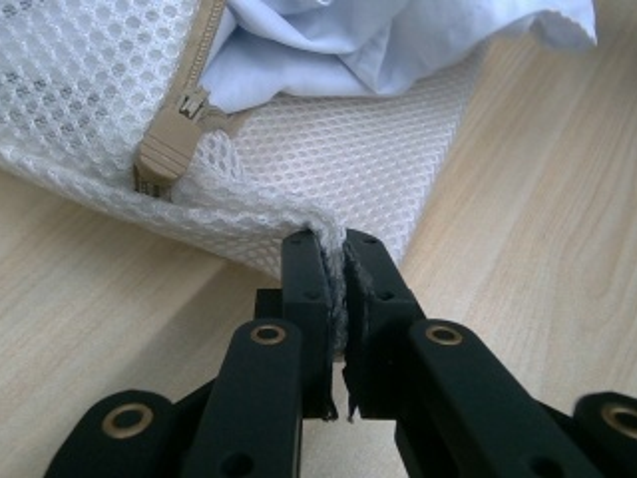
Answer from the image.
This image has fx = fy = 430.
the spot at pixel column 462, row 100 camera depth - 7.1 inches
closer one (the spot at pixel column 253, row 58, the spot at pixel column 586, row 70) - The spot at pixel column 253, row 58
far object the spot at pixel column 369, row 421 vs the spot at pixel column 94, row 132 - The spot at pixel column 369, row 421
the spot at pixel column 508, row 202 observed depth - 6.6 inches
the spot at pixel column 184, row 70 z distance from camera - 3.6 inches
